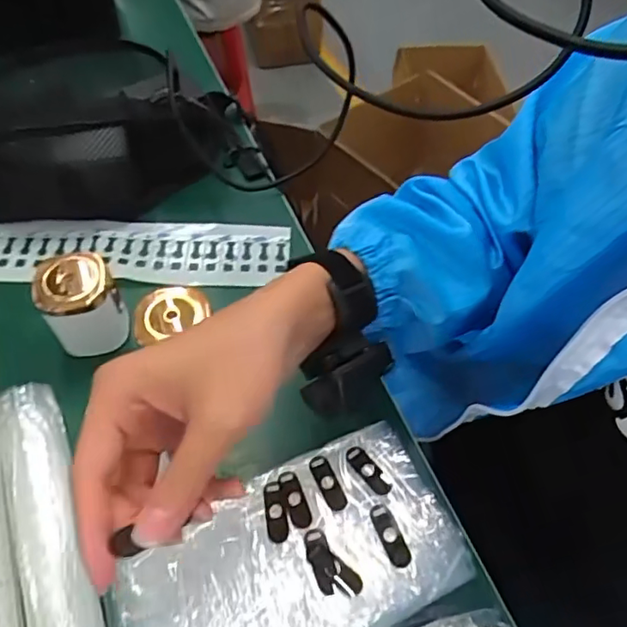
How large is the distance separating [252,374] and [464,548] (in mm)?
201

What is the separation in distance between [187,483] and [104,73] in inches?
21.60

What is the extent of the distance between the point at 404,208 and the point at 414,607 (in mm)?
256

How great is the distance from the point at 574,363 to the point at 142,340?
28.5cm

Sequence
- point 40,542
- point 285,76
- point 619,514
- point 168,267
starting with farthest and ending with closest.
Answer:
1. point 285,76
2. point 168,267
3. point 619,514
4. point 40,542

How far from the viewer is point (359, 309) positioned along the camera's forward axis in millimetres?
344

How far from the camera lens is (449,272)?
379 mm

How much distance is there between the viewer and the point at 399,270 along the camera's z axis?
353 millimetres

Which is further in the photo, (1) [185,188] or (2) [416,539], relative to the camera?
(1) [185,188]

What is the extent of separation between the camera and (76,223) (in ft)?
1.823

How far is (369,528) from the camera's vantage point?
37.3 centimetres

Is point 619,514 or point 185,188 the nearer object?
point 619,514

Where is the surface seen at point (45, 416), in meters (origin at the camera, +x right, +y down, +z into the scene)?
(-0.194, 0.075, 0.407)

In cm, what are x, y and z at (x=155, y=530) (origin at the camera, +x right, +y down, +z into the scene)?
(-7.2, 9.8, 25.4)

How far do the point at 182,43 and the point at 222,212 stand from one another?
1.339 feet

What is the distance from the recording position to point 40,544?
35.2cm

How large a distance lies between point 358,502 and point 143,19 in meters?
0.724

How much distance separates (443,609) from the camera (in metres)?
0.359

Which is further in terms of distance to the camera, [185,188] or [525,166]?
[185,188]

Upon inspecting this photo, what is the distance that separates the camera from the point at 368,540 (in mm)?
369

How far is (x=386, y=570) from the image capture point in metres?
0.358

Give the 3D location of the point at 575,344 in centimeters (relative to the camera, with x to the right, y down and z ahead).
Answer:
(13.6, 1.6, 29.3)

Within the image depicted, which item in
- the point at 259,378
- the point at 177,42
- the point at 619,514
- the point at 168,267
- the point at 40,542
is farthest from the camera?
the point at 177,42
